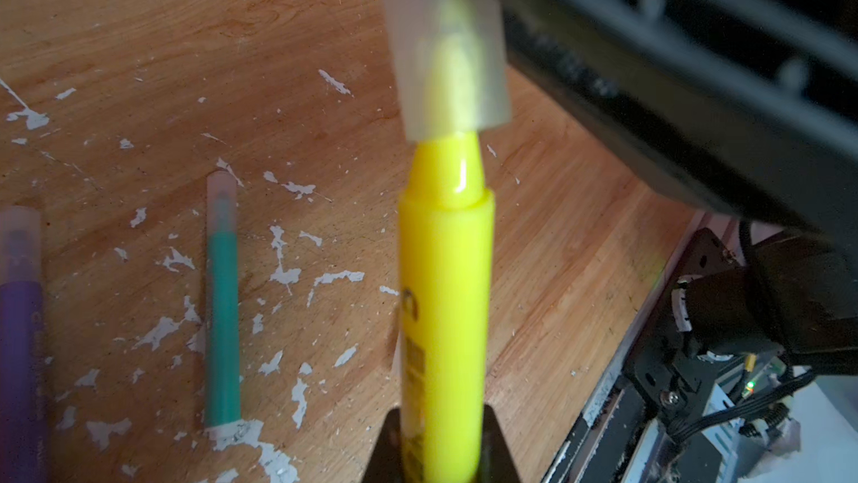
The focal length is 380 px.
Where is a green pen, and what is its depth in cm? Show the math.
Location: (223, 321)
Edge pixels: (223, 171), (223, 431)
Apparent span = 431 - 171 = 260 px
Physical span ≈ 13.3 cm
Depth = focal length * physical span / apparent span = 380 * 13.3 / 260 = 19.4 cm
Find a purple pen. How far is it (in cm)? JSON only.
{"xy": [22, 433], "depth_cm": 15.8}
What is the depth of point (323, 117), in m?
0.279
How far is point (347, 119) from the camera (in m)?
0.286
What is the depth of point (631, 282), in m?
0.333
